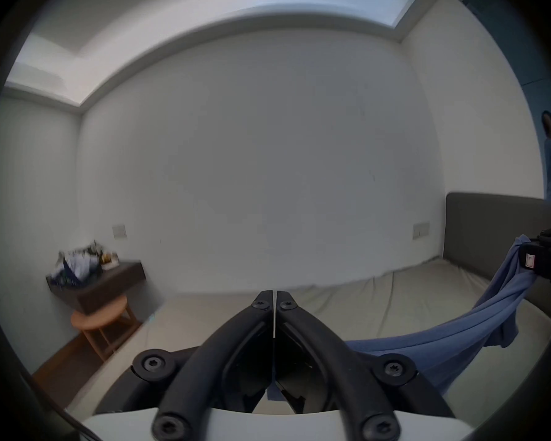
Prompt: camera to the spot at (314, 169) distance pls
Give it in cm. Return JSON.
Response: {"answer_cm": 91.0}

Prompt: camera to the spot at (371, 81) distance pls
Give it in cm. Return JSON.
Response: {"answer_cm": 80.2}

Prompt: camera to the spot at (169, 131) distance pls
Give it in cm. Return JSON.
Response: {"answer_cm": 90.4}

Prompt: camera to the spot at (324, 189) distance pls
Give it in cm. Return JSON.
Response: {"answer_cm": 92.4}

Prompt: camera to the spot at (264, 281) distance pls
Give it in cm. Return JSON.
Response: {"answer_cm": 101.7}

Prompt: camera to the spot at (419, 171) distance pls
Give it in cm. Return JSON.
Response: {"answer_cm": 87.3}

